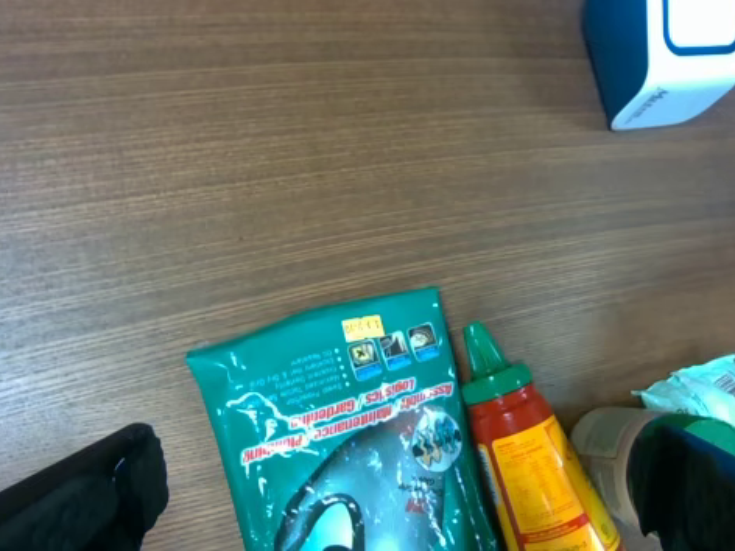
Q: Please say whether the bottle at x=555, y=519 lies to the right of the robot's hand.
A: yes
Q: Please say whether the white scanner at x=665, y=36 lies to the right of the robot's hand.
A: yes
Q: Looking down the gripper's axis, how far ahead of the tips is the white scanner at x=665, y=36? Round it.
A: 28cm
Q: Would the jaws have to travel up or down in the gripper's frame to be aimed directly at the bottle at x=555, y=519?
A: down
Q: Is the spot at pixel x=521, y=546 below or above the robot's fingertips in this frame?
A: below
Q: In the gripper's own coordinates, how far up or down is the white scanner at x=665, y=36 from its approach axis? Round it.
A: up 7cm
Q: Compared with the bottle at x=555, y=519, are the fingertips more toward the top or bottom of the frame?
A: top
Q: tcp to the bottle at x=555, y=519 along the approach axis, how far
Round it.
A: 10cm
